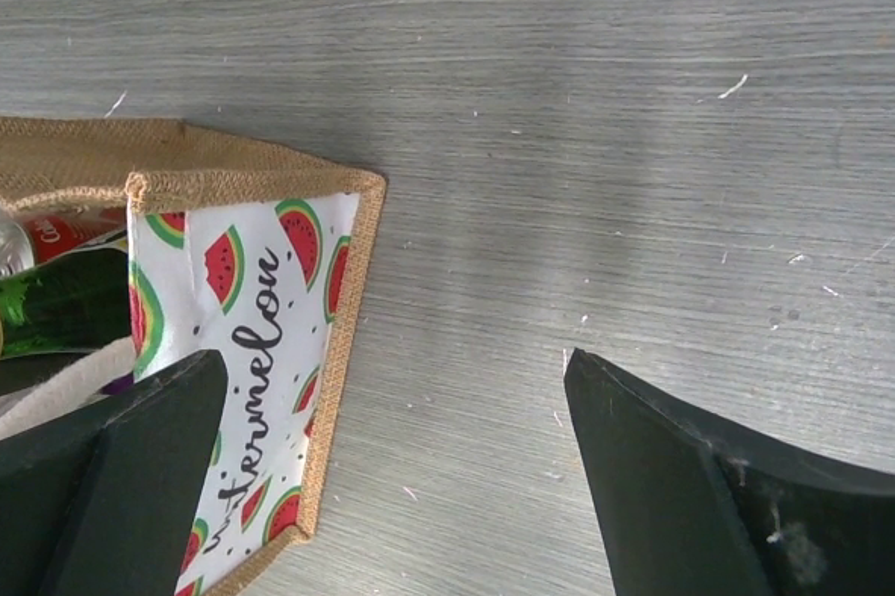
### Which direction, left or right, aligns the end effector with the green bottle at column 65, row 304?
Left.

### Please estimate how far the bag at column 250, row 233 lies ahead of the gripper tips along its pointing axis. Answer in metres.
0.080 m.

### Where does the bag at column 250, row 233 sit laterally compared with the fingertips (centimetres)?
5.6 cm to the left.

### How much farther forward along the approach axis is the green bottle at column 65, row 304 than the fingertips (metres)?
0.051 m.

